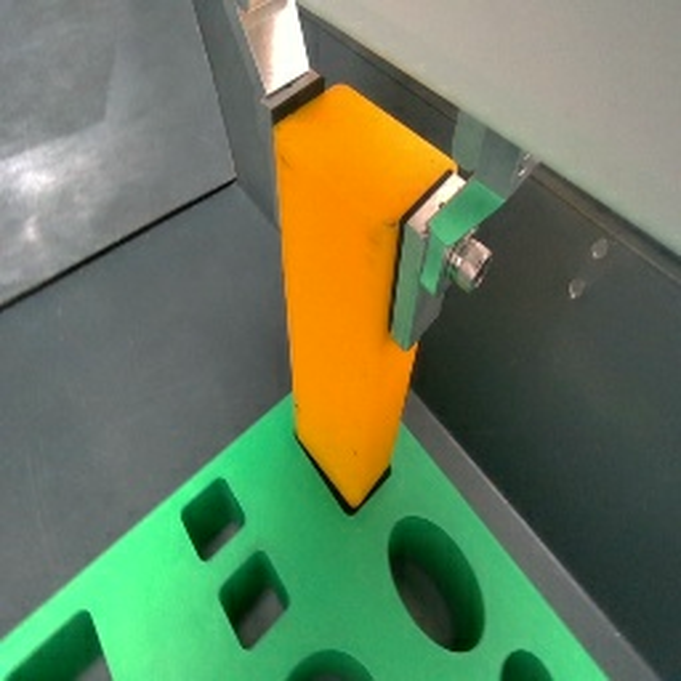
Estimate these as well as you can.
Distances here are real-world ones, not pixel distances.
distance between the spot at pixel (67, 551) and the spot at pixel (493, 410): 28.1cm.
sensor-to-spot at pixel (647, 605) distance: 23.4cm.
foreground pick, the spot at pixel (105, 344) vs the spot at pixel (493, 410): The spot at pixel (493, 410).
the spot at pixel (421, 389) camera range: 32.0cm.
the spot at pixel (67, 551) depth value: 25.4cm.
